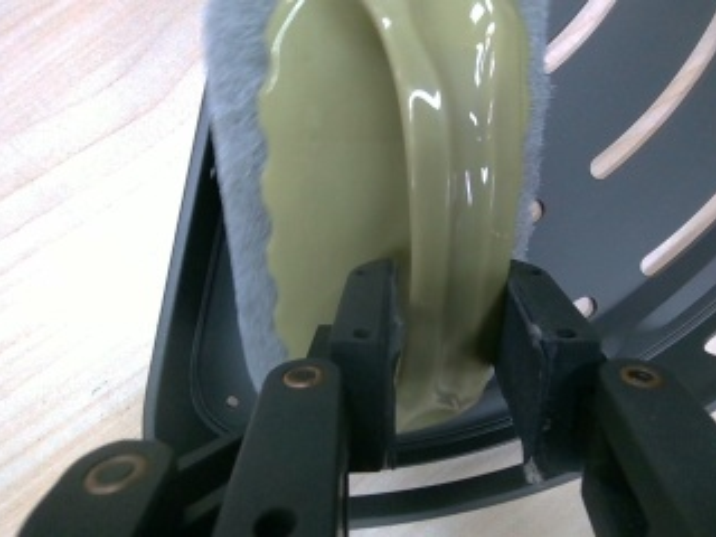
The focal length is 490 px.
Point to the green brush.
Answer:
(372, 168)

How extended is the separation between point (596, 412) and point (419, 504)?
85 millimetres

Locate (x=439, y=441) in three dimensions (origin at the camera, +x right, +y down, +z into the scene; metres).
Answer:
(0.029, 0.062, 0.171)

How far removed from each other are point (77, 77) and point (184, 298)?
0.240 feet

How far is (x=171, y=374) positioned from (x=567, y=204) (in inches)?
5.52

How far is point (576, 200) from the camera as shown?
163mm

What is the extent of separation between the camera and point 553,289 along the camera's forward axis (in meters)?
0.089

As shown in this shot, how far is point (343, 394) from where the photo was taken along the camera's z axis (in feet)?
0.226

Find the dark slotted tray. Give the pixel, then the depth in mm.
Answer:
(708, 135), 161 mm

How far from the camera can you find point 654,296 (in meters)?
0.167

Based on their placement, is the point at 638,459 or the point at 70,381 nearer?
the point at 638,459

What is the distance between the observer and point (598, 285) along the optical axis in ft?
0.546

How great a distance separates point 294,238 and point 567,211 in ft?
0.320

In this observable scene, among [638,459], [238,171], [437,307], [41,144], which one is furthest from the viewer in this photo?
[41,144]

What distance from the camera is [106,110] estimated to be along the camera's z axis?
6.01 inches

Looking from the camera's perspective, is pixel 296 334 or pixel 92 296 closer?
pixel 296 334

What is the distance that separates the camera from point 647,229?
16.5cm

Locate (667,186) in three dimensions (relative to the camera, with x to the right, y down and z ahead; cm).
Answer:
(11.0, -2.9, 16.3)

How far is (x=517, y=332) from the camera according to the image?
84 millimetres
